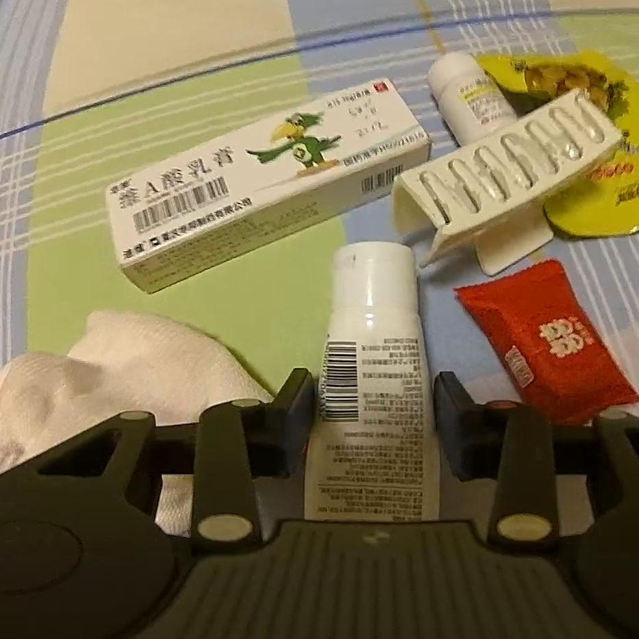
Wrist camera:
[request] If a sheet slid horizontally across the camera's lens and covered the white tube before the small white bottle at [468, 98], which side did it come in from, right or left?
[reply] left
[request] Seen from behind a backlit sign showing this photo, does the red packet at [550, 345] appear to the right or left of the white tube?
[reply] left
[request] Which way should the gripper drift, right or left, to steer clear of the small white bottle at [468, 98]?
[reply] left
